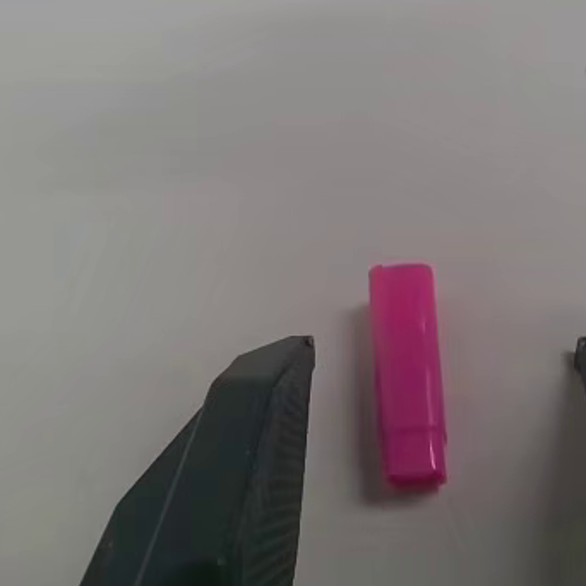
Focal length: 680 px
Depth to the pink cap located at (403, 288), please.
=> 10.7 cm
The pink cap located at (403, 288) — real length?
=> 3.4 cm
